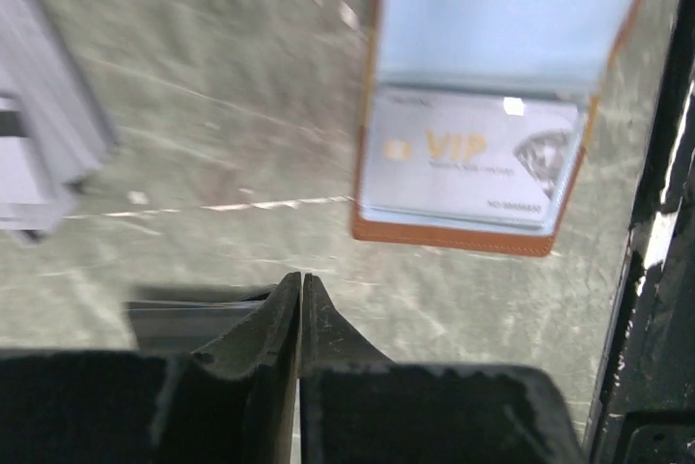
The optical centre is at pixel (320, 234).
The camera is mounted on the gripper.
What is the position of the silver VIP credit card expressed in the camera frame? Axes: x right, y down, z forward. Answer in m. (0.071, -0.037, 0.193)
